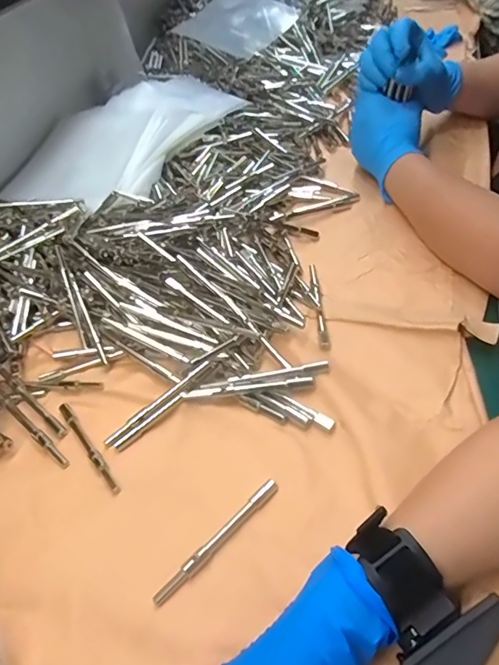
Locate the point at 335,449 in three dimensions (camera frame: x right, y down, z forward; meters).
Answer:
(0.067, 0.091, 0.385)

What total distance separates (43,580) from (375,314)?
350 millimetres

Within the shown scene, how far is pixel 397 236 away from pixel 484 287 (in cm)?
11.9

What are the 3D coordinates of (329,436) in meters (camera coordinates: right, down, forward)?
(0.063, 0.083, 0.393)

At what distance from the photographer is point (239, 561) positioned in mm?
336

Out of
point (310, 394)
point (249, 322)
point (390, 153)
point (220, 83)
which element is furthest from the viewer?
point (220, 83)

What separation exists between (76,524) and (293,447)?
176 millimetres

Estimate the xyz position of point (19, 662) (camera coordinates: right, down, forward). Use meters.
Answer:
(-0.147, 0.211, 0.317)

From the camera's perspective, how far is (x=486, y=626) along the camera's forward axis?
267mm

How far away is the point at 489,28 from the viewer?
3.356 ft

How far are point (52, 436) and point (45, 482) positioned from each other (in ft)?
0.137

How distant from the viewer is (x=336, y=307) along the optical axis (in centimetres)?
49.3

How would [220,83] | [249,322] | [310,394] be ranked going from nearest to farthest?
[310,394] → [249,322] → [220,83]

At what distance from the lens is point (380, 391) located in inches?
16.40

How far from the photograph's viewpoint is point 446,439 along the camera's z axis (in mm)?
372

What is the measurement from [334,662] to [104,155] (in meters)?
0.694

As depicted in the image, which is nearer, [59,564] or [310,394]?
[59,564]

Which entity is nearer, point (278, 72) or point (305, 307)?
point (305, 307)

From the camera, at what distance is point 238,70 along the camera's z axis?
85.4cm

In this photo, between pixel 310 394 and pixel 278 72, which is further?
pixel 278 72

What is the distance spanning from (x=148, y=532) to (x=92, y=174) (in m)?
0.537

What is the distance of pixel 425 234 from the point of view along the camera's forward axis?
0.523m

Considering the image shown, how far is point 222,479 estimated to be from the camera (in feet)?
1.255
